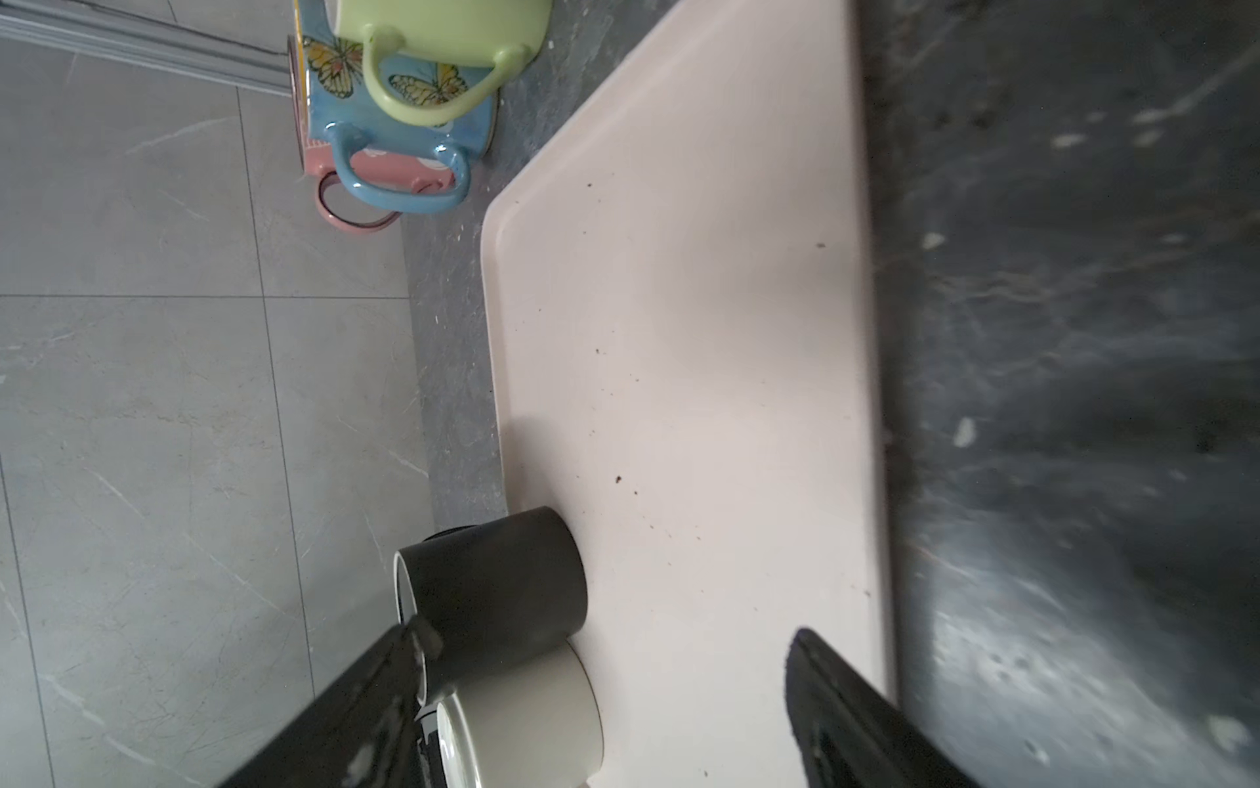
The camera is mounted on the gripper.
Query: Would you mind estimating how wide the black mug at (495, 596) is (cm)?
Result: I'd say 9.6 cm.
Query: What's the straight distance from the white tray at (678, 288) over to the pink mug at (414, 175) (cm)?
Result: Estimated: 30.8 cm.
